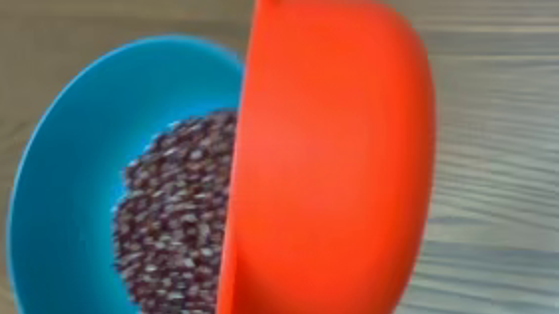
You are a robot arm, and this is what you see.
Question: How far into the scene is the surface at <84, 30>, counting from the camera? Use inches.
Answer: 19.2in

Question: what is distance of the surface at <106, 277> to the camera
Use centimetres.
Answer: 35.3cm

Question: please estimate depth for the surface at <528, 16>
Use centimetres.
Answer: 34.0cm

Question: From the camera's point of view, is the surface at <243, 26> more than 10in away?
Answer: yes

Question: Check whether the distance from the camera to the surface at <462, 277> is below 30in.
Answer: yes

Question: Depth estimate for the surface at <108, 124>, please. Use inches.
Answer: 13.9in

